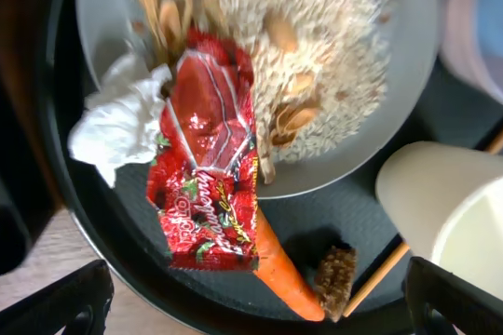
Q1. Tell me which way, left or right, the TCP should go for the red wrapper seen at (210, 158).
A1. left

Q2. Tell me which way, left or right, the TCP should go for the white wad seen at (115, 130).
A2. left

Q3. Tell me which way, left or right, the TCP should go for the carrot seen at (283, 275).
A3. right

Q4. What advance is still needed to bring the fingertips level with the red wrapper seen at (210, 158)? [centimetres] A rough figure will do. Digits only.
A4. 6

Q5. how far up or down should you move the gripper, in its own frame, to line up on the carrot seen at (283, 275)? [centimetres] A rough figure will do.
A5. down: 8

